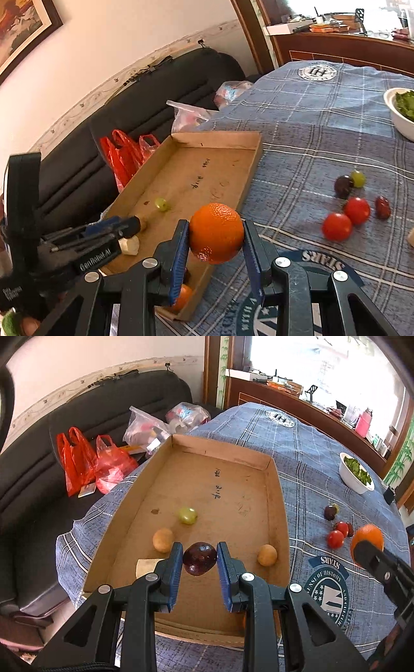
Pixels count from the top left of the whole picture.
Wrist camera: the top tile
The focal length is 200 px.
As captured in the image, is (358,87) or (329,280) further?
(358,87)

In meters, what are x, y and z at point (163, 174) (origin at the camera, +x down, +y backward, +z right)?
(0.013, -0.390, -0.087)

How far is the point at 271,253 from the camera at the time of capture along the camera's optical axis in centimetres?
8.3

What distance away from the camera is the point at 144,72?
1190 millimetres

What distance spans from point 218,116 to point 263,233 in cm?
34.4

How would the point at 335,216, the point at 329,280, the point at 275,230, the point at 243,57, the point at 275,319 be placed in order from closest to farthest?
the point at 329,280 < the point at 275,319 < the point at 335,216 < the point at 275,230 < the point at 243,57

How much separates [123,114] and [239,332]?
1.18 m

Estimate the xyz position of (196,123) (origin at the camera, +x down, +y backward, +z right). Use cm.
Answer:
(-21.6, -95.0, -5.2)

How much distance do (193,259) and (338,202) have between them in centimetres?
20.1

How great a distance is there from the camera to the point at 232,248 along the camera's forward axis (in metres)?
0.10

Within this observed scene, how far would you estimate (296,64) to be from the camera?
0.58 metres

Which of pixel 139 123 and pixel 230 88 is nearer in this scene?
pixel 230 88

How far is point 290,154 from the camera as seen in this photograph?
310mm

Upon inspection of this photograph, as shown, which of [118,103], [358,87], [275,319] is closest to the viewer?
[275,319]

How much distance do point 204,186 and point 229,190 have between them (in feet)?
0.15

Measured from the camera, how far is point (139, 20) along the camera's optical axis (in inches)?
42.03

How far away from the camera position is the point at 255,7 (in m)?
1.01

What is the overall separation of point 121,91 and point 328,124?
1.26 meters

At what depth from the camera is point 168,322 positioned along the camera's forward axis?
179 mm

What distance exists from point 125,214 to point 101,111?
1.00 m

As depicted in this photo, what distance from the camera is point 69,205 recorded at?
1052mm

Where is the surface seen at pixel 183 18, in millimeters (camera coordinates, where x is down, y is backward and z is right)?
(-1132, -1175, -186)

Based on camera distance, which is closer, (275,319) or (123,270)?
(275,319)
